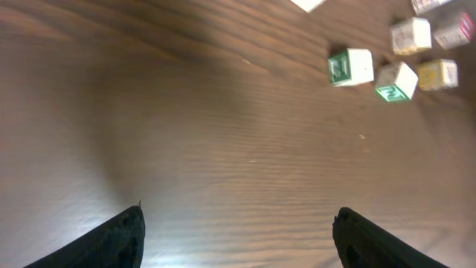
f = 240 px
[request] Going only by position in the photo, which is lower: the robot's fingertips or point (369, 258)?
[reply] point (369, 258)
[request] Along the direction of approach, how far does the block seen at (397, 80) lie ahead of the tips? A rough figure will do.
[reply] 8 in
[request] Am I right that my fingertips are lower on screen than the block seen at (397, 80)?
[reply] yes
